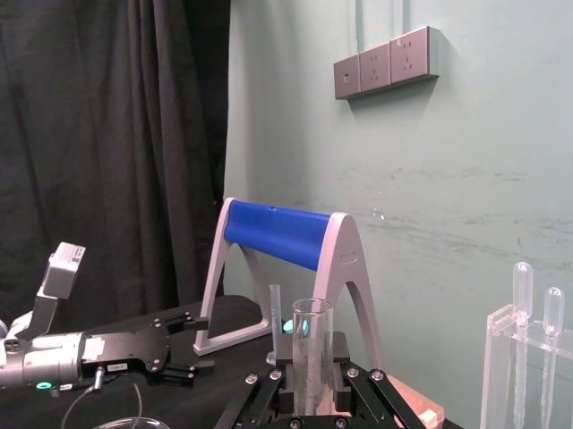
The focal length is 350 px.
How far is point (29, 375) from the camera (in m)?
0.37
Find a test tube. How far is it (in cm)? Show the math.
Position in the image: (313, 383)
Endpoints: (293, 357), (332, 357)
Span in the image = 332 − 293 = 39 px
Actual span ≈ 1.7 cm
Depth = focal length × actual span ÷ span in the image = 350 × 1.7 ÷ 39 = 15.3 cm
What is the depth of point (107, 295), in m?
1.19
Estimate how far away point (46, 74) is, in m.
1.04
